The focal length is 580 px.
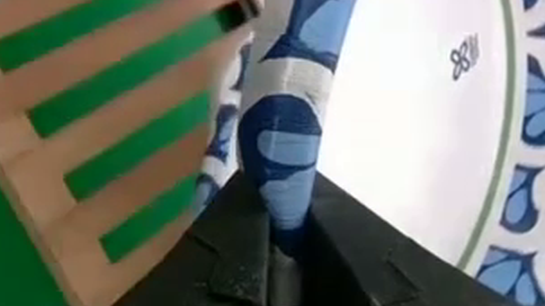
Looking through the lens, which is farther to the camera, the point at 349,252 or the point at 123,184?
the point at 123,184

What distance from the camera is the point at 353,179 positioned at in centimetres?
15.4

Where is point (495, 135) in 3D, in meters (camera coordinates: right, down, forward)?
(0.076, -0.006, 0.207)

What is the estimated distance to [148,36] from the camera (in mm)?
244

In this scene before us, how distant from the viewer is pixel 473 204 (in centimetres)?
20.6

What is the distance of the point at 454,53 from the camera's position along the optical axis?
7.14 inches

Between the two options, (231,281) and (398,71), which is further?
(398,71)

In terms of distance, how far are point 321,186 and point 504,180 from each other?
0.139 metres

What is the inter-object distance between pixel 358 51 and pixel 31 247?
0.955ft

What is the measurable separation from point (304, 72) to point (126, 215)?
0.164m

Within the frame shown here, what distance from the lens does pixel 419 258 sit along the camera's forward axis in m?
0.073

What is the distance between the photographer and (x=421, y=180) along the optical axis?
0.181 m

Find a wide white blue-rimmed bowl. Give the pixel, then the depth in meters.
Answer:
[472,60], 0.190 meters

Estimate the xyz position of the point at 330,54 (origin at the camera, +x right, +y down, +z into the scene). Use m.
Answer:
(0.008, -0.015, 0.086)

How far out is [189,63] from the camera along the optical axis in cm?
25.6

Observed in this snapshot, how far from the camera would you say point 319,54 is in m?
0.086

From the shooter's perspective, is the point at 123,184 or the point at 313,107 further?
the point at 123,184

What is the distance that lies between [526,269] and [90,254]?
0.514ft
